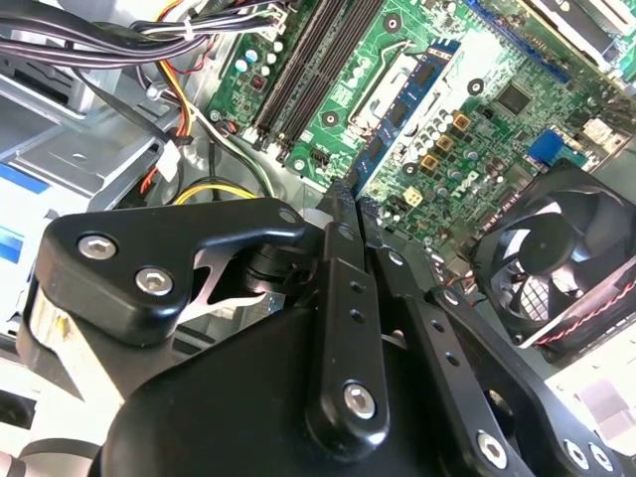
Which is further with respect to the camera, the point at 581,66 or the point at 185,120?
the point at 185,120

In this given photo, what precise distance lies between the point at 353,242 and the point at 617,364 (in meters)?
0.175

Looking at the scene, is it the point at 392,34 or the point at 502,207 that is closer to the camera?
the point at 392,34

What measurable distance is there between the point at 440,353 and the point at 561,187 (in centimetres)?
21.5

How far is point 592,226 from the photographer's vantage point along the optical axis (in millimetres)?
216

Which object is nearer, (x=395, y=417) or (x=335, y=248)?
(x=395, y=417)

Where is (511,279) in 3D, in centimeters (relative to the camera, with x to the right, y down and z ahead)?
(12.5, 2.8, 25.2)

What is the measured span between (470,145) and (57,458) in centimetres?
46.1

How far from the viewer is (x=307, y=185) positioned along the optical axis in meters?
0.328

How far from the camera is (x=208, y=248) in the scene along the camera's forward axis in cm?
9.0

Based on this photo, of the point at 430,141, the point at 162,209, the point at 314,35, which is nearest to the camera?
the point at 162,209

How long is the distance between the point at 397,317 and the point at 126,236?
6.5cm

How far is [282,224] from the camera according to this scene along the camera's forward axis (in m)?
0.110

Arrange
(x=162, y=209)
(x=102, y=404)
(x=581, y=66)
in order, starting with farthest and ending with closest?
(x=581, y=66) > (x=162, y=209) > (x=102, y=404)

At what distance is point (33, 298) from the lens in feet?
0.250

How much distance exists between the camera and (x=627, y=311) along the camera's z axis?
0.629ft

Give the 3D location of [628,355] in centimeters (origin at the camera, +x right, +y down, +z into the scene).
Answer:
(15.7, 6.0, 19.6)

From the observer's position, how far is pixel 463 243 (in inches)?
12.32

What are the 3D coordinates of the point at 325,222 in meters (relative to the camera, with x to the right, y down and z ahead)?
(0.003, -0.005, 0.135)

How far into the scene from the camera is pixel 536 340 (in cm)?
21.2

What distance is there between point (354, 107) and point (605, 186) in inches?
6.41

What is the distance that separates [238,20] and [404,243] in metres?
0.222

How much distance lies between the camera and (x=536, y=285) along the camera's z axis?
9.16 inches
